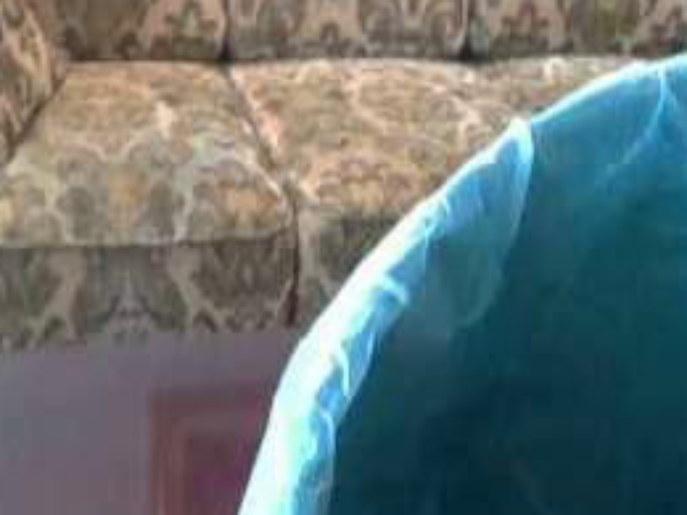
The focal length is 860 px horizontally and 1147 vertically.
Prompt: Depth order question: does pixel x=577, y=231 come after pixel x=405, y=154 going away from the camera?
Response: No.

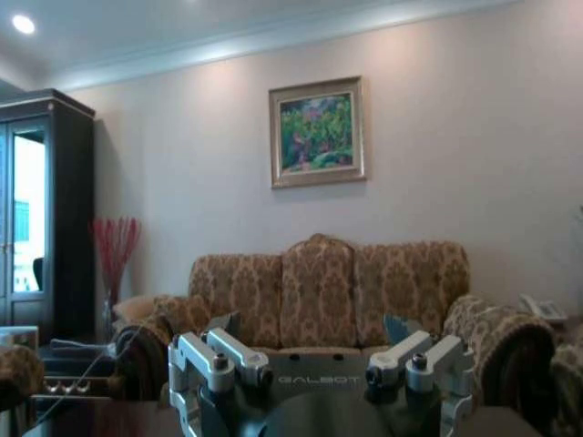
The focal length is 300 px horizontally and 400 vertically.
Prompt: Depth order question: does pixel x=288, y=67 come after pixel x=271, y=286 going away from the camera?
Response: Yes.

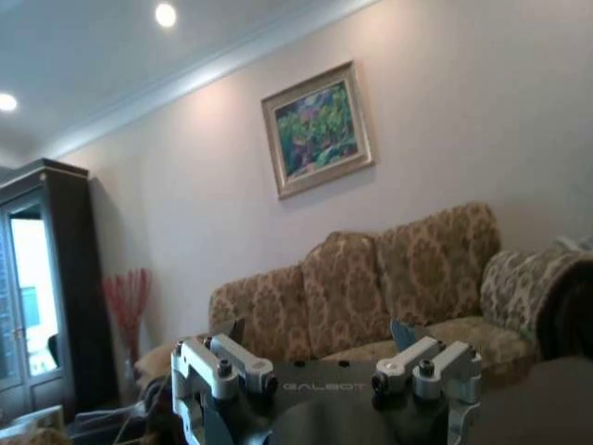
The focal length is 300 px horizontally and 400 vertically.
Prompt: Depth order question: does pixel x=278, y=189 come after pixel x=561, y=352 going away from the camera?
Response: Yes.

